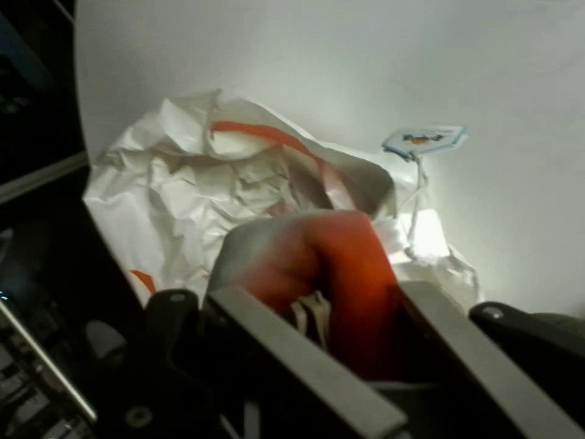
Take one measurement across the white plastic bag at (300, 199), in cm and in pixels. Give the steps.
Physical span ≈ 33.7 cm
Endpoints: (84, 196), (425, 201)
Span in pixels = sqrt((425 - 84)^2 + (201 - 196)^2) = 341 px
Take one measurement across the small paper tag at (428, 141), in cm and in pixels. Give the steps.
Physical span ≈ 6.5 cm
Endpoints: (382, 145), (467, 139)
Span in pixels = sqrt((467 - 382)^2 + (145 - 139)^2) = 85 px
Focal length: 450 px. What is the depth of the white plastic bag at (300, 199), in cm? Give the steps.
Depth = focal length * physical span / span in pixels = 450 * 33.7 / 341 = 44.5 cm
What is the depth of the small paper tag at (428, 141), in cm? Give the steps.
Depth = focal length * physical span / span in pixels = 450 * 6.5 / 85 = 34.4 cm
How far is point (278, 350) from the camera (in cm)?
9.7
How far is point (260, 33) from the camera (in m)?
0.388
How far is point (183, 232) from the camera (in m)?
0.434
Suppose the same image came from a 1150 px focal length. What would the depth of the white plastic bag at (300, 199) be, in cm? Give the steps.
Depth = focal length * physical span / span in pixels = 1150 * 33.7 / 341 = 113.7 cm
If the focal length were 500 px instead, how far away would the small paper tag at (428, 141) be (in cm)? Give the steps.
Depth = focal length * physical span / span in pixels = 500 * 6.5 / 85 = 38.2 cm
